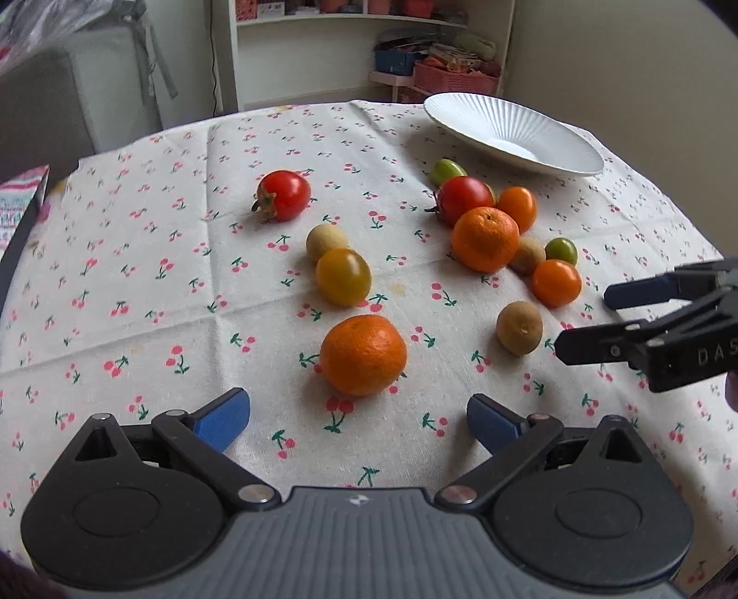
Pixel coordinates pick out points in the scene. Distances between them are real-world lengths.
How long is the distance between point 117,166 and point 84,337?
0.810ft

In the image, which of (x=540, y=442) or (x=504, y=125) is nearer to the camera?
(x=540, y=442)

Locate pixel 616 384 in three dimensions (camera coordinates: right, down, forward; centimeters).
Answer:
(15.3, 4.1, 15.9)

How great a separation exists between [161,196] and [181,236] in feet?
0.249

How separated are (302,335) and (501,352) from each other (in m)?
0.106

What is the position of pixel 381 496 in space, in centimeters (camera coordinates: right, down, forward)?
(0.5, 3.5, 6.0)

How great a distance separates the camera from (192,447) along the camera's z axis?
0.074m

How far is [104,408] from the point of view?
14.0 cm

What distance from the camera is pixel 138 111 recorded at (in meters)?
0.529

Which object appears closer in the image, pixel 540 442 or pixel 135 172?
pixel 540 442

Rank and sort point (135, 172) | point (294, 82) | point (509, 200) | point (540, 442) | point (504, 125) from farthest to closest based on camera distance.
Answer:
point (294, 82), point (504, 125), point (135, 172), point (509, 200), point (540, 442)

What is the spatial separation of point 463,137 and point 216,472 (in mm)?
303

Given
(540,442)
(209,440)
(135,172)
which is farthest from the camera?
(135,172)

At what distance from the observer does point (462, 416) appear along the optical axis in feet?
0.495

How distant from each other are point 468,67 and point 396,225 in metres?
1.152

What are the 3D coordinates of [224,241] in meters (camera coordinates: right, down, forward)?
(-0.092, -0.051, 0.221)

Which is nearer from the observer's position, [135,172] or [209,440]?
[209,440]

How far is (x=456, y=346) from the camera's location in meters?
0.176

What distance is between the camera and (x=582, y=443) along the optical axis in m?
0.077

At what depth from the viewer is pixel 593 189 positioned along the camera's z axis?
305 mm

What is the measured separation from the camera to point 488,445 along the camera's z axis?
118 mm

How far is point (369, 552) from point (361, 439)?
99 mm

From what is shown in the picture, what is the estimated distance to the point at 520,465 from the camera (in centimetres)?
6.7
